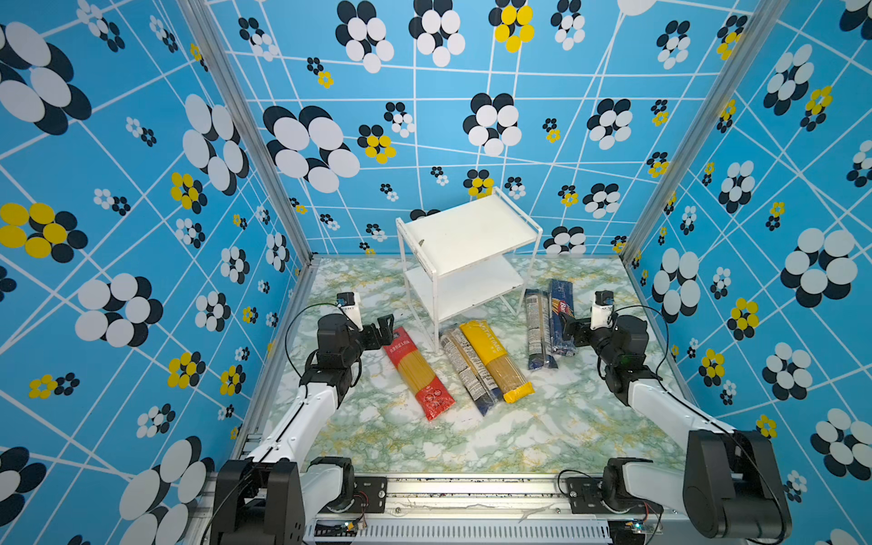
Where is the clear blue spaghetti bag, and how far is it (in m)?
(459, 353), 0.942 m
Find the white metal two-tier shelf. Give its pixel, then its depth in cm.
(458, 257), 76.6 cm
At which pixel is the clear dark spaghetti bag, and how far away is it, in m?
(538, 354), 0.938 m
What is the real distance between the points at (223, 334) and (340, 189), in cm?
53.0
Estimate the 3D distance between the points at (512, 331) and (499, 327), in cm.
4.1
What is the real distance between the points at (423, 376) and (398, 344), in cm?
11.9
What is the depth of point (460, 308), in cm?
88.4
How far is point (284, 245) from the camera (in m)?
1.133
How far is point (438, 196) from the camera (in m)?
1.080
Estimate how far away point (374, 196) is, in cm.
108.5
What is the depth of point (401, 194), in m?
1.077
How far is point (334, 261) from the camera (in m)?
1.216
